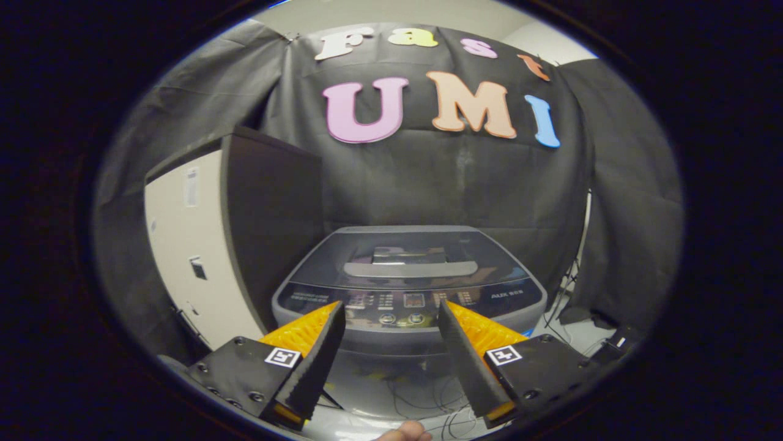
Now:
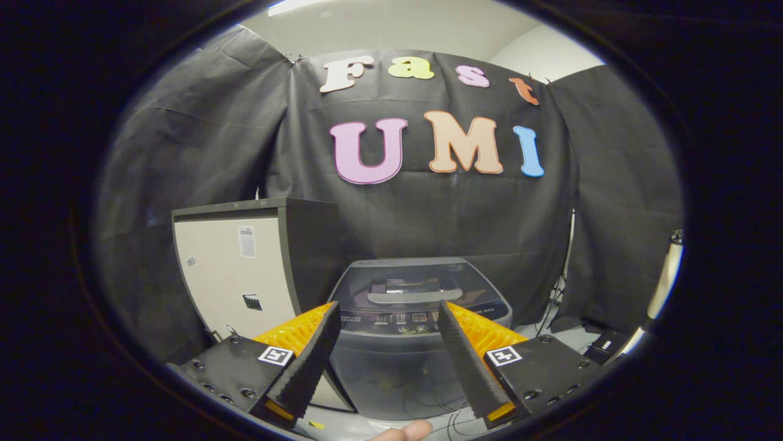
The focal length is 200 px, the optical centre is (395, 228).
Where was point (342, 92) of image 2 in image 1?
[338, 58]
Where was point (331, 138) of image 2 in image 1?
[324, 99]
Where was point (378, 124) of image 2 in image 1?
[375, 83]
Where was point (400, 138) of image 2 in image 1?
[400, 96]
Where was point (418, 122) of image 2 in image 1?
[420, 81]
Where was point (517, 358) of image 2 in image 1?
on the gripper
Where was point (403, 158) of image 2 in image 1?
[403, 115]
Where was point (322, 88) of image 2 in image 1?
[317, 56]
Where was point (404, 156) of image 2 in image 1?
[404, 114]
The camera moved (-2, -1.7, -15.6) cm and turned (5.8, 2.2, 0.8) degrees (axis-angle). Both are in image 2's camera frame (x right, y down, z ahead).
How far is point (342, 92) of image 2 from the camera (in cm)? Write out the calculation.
Same point in image 1: (338, 58)
Lens distortion: too large to triangulate
Estimated depth ~ 62.3 cm
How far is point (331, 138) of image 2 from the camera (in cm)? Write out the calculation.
Same point in image 1: (324, 99)
Lens distortion: too large to triangulate
Estimated depth ~ 65.3 cm
